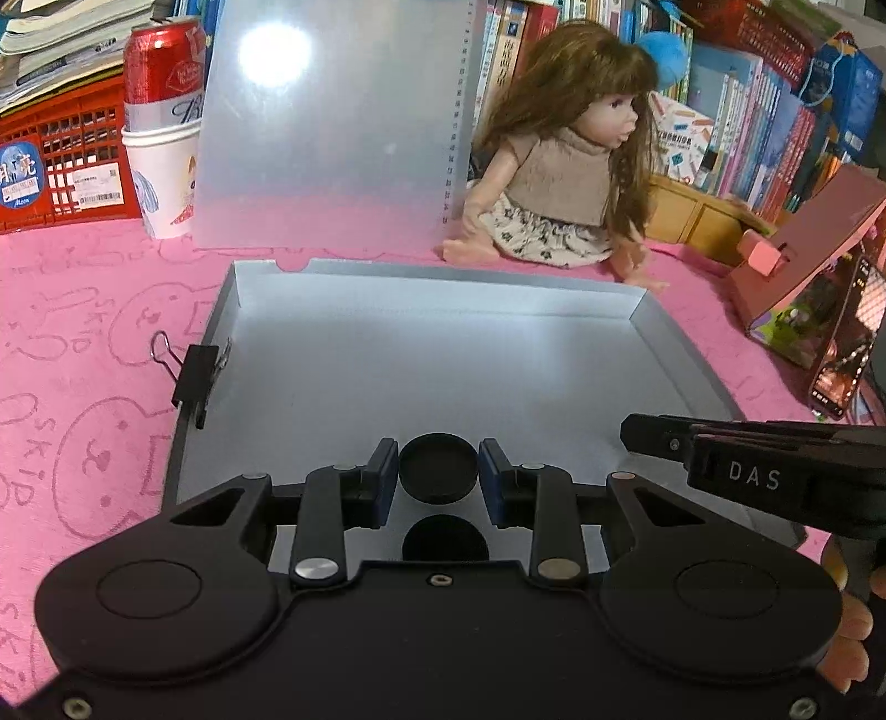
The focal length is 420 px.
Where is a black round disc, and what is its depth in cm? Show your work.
Location: (438, 468)
Edge pixels: (438, 432), (438, 504)
Apparent size = 504 - 432 = 72 px
Physical size ≈ 3.0 cm
Depth = focal length * physical size / apparent size = 420 * 3.0 / 72 = 17.5 cm
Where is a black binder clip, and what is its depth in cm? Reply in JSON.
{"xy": [194, 377], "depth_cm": 15.3}
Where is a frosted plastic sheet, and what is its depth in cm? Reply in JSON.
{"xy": [331, 122], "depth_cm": 28.2}
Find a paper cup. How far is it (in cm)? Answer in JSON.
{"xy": [164, 185], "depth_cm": 25.0}
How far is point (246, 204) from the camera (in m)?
0.278
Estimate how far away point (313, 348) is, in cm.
22.0
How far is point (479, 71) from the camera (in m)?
0.301
